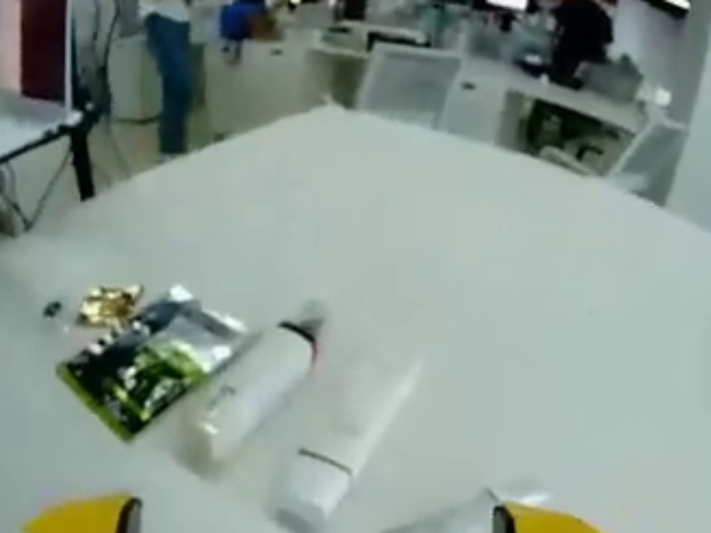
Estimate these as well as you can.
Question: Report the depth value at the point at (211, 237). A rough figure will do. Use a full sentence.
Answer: The point at (211, 237) appears at a camera distance of 0.56 meters.

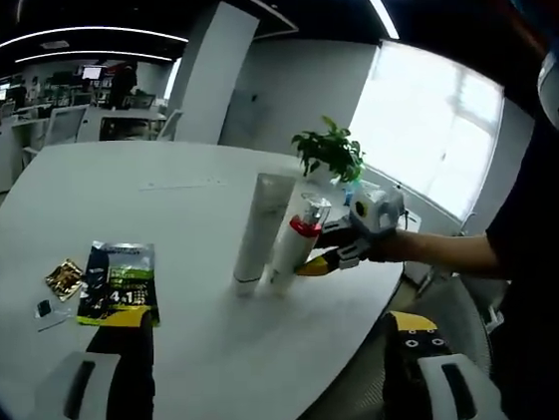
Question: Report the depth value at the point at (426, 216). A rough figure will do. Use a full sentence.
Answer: The point at (426, 216) appears at a camera distance of 1.91 meters.

